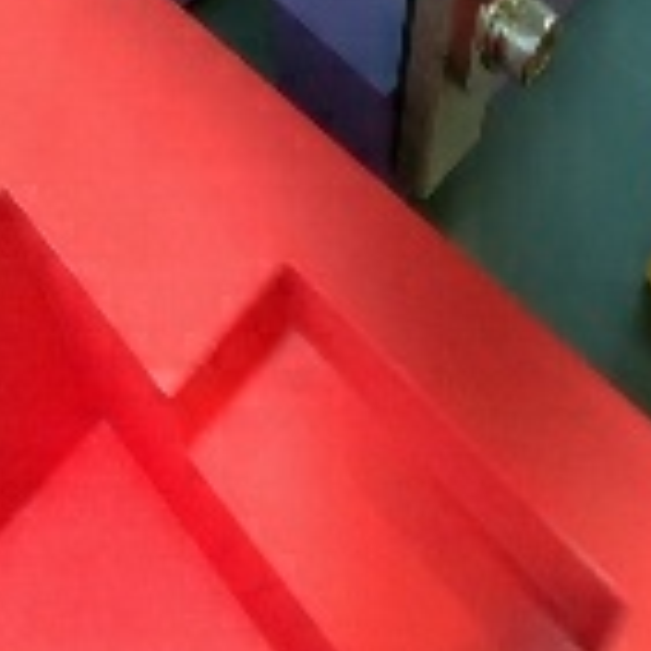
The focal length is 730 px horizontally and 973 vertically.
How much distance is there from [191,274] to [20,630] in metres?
0.059

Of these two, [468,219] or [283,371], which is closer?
[283,371]

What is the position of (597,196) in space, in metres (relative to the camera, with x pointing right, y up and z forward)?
(0.057, 0.020, 0.150)

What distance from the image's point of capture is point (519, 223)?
148mm

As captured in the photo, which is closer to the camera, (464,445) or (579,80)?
(464,445)

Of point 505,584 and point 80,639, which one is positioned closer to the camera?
point 505,584

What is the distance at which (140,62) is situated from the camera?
9.3 centimetres

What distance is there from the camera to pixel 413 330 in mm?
75

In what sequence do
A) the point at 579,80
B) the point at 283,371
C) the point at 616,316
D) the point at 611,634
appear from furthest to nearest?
1. the point at 579,80
2. the point at 616,316
3. the point at 283,371
4. the point at 611,634

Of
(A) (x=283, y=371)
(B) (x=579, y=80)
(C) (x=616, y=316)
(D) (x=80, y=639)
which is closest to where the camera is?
(A) (x=283, y=371)

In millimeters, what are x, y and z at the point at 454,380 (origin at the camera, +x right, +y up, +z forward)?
(13, -4, 72)

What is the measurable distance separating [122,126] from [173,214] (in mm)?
13

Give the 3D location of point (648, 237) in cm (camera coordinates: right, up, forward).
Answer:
(6.5, 1.3, 14.5)

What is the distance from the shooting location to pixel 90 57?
94 millimetres

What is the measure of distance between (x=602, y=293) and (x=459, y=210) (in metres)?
0.031

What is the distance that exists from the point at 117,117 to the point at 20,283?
0.022 m

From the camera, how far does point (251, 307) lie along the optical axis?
0.255 ft

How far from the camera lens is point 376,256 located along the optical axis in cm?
7.9

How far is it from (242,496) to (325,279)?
0.020m

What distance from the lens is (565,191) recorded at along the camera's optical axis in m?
0.151

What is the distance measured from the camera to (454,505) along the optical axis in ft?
0.253

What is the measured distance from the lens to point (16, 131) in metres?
0.088
